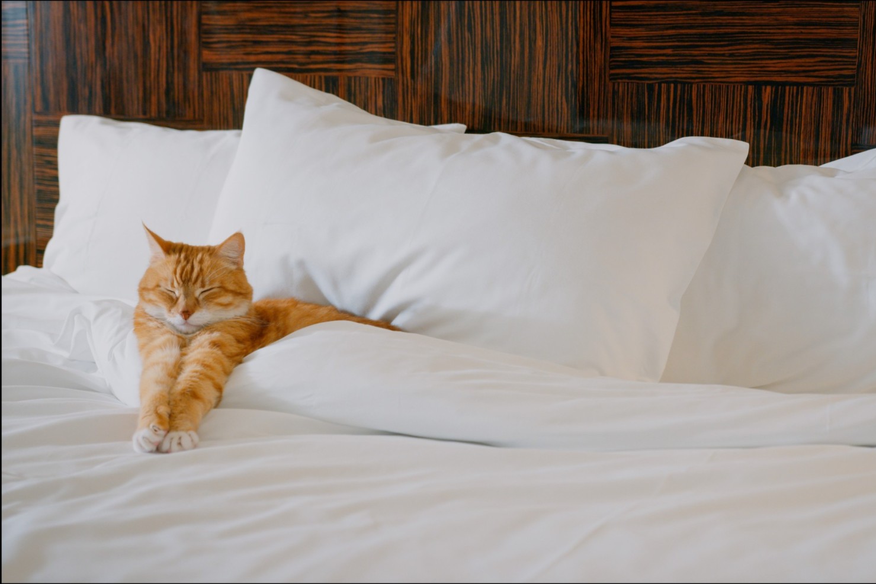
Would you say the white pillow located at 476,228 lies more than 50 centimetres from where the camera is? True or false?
true

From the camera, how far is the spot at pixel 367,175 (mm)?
1325 millimetres

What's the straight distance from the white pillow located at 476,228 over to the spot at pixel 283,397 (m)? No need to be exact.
0.32 metres

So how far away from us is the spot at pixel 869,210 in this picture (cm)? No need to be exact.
125 centimetres

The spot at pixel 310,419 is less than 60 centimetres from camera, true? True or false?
false

